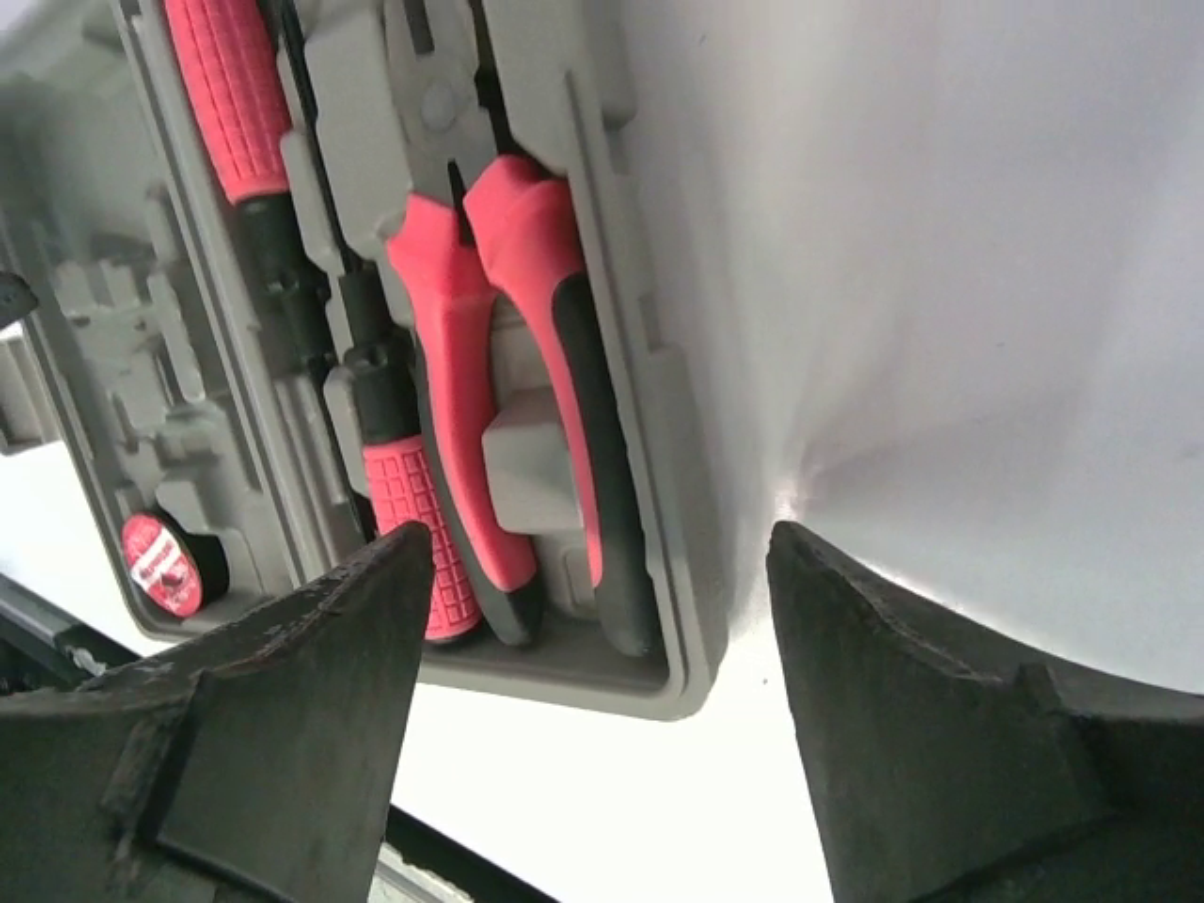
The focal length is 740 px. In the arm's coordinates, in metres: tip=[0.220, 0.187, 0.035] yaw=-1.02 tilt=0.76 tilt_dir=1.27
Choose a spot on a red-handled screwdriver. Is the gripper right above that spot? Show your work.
Red-handled screwdriver: at (222, 46)
Spot straight below the gripper: (600, 532)
Gap right in the image ≈ -0.105 m
Gap up in the image ≈ 0.098 m
Image right, in the arm's axes = (cos(yaw), sin(yaw)) = (cos(-1.02), sin(-1.02)) = (0.523, -0.852)
Image up, in the arm's axes = (-sin(yaw), cos(yaw)) = (0.852, 0.523)
Move = gap right · image right + gap up · image up = -0.105 · (0.523, -0.852) + 0.098 · (0.852, 0.523) = (0.029, 0.141) m
New position = tip + move = (0.220, 0.187) + (0.029, 0.141) = (0.249, 0.328) m
Length of the move = √(0.029² + 0.141²) = 0.144 m
Lined up (within 0.02 m)? 0.144 ≥ 0.02, so no
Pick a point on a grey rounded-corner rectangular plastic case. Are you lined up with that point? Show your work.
Grey rounded-corner rectangular plastic case: at (153, 358)
Spot straight below the gripper: (600, 532)
Gap right in the image ≈ -0.174 m
Gap up in the image ≈ 0.014 m
Image right, in the arm's axes = (cos(yaw), sin(yaw)) = (cos(-1.02), sin(-1.02)) = (0.523, -0.852)
Image up, in the arm's axes = (-sin(yaw), cos(yaw)) = (0.852, 0.523)
Move = gap right · image right + gap up · image up = -0.174 · (0.523, -0.852) + 0.014 · (0.852, 0.523) = (-0.079, 0.156) m
New position = tip + move = (0.220, 0.187) + (-0.079, 0.156) = (0.141, 0.343) m
Length of the move = √((-0.079)² + 0.156²) = 0.175 m
Lined up (within 0.02 m)? 0.175 ≥ 0.02, so no
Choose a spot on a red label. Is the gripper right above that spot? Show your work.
Red label: at (160, 565)
Spot straight below the gripper: (600, 532)
Gap right in the image ≈ -0.194 m
Gap up in the image ≈ -0.065 m
Image right, in the arm's axes = (cos(yaw), sin(yaw)) = (cos(-1.02), sin(-1.02)) = (0.523, -0.852)
Image up, in the arm's axes = (-sin(yaw), cos(yaw)) = (0.852, 0.523)
Move = gap right · image right + gap up · image up = -0.194 · (0.523, -0.852) + (-0.065) · (0.852, 0.523) = (-0.157, 0.131) m
New position = tip + move = (0.220, 0.187) + (-0.157, 0.131) = (0.063, 0.318) m
Length of the move = √((-0.157)² + 0.131²) = 0.204 m
Lined up (within 0.02 m)? 0.204 ≥ 0.02, so no
